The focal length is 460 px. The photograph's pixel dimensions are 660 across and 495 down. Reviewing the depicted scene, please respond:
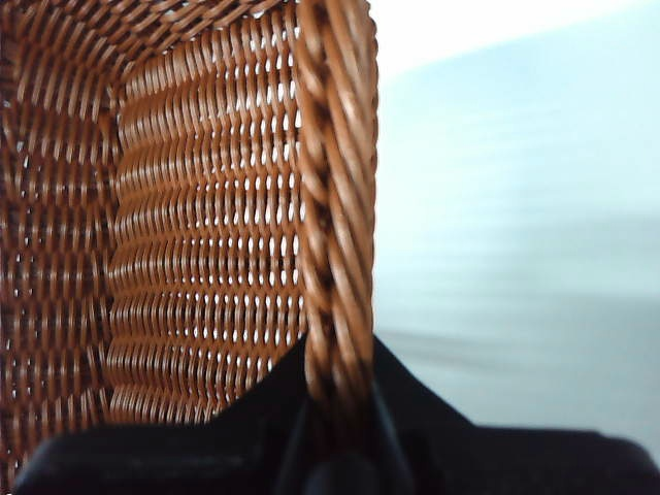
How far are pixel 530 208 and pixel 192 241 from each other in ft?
0.61

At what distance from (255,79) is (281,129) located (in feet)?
0.09

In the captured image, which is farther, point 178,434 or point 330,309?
point 330,309

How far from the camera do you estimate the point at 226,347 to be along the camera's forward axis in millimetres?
187

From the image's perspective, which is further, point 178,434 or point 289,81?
point 289,81

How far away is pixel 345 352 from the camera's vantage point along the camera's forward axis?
0.306 ft

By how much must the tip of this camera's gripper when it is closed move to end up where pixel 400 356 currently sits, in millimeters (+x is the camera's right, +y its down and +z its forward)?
(37, 37, 159)

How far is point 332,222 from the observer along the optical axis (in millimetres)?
94

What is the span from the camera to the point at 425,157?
31.8cm

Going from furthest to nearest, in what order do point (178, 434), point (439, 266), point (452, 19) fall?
point (452, 19) → point (439, 266) → point (178, 434)

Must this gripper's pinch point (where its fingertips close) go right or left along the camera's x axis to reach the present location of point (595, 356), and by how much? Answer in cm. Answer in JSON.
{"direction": "right", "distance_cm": 12.3}

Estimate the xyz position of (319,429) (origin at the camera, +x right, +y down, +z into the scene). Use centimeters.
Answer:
(-0.4, 3.8, 9.7)

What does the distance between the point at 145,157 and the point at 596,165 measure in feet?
0.77

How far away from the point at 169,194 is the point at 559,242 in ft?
0.66

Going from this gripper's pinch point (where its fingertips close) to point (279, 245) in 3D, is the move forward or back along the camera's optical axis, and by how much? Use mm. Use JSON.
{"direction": "forward", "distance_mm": 53}

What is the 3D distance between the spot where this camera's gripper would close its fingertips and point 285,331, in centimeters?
5.3

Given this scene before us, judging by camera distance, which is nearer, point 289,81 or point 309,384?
point 309,384

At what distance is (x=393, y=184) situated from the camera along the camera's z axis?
1.067 feet

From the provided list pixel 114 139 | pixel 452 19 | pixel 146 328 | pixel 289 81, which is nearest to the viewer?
pixel 289 81

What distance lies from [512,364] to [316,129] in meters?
0.20

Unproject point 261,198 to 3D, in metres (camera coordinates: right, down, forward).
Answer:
(-0.030, -0.019, 0.181)

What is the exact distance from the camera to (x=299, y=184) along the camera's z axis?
6.74 inches

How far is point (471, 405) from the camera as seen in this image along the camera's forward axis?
0.820 feet

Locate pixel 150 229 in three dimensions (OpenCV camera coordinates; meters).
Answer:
(-0.088, -0.008, 0.217)

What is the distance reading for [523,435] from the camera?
0.188 feet

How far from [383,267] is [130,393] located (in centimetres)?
16.4

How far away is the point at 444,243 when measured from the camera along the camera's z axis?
0.29 meters
